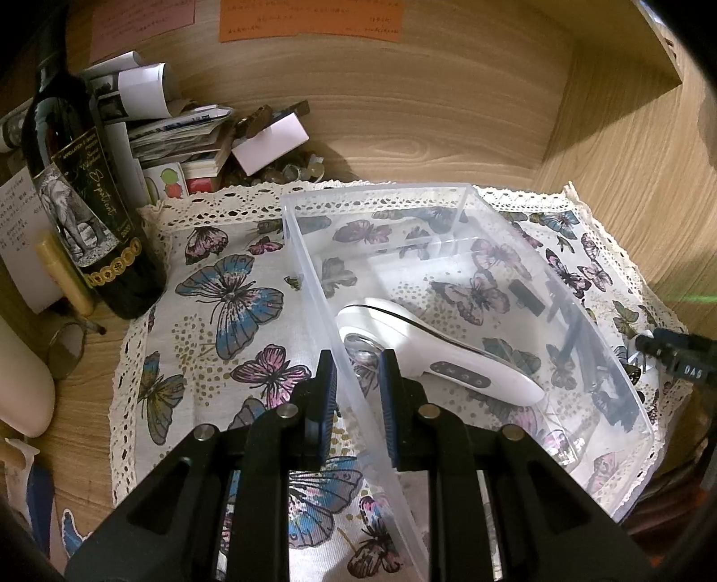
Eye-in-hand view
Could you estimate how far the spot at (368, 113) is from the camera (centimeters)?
The camera is 29.2 cm from the spot at (368, 113).
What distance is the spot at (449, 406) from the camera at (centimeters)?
Around 16.1 cm.
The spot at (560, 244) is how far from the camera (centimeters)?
30.6 cm or so.
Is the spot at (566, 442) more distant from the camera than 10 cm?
yes
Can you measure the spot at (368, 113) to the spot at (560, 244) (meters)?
Estimated: 0.314 m.
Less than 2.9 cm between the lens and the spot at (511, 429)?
no
